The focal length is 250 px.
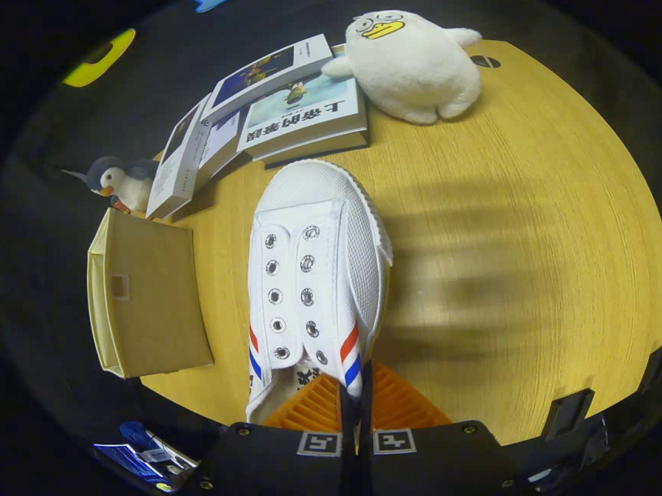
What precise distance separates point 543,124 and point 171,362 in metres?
0.65

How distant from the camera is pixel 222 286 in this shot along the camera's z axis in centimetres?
36.8

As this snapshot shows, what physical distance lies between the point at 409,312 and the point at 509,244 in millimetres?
135

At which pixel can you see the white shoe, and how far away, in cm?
(312,275), 11.6 cm

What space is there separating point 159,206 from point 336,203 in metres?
0.40

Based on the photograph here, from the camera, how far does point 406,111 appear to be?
0.849 ft

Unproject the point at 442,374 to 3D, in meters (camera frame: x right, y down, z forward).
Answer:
(0.113, 0.151, 0.213)

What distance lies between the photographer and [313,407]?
0.285ft

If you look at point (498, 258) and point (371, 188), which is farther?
point (371, 188)

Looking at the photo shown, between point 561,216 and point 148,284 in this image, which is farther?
point 148,284

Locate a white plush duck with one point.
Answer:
[415, 64]

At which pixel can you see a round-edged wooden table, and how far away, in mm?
[535, 233], 200 mm

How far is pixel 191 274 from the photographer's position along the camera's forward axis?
39.0 centimetres

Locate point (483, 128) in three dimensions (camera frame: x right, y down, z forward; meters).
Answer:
(0.185, -0.181, 0.243)

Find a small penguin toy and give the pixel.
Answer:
(118, 181)

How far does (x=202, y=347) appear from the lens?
34.6 centimetres

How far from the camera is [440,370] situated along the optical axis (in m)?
0.21

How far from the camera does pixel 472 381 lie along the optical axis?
7.76 inches

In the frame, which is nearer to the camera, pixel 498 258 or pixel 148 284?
pixel 498 258

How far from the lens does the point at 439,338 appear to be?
224 millimetres

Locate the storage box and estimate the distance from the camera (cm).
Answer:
(145,299), 28.6 cm

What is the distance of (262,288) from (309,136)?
0.24m
